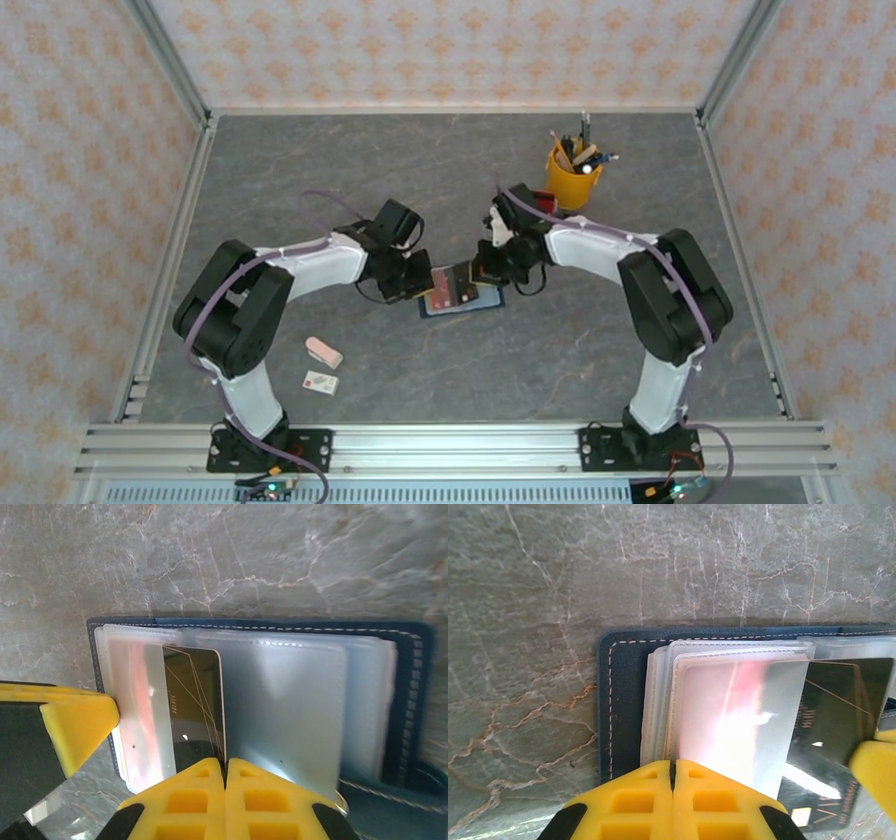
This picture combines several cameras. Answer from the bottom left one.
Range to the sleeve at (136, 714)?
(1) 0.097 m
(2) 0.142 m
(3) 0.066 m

2

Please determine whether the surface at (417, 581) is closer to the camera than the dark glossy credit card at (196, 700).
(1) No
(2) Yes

2

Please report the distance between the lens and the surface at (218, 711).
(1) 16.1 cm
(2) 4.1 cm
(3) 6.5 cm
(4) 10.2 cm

4

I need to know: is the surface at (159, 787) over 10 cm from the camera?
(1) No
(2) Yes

1

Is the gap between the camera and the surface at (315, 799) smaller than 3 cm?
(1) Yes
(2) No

2

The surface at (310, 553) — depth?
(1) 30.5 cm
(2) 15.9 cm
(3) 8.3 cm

3

